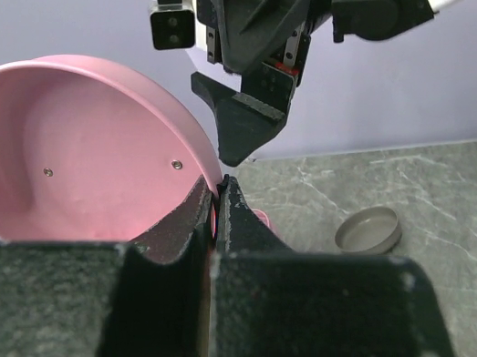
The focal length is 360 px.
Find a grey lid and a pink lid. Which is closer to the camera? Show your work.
Grey lid: at (370, 231), depth ≈ 61.3 cm
Pink lid: at (70, 147), depth ≈ 15.9 cm
Depths: 15.9 < 61.3
Closer: pink lid
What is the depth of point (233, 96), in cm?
31.5
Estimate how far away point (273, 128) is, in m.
0.29
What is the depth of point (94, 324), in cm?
3.0
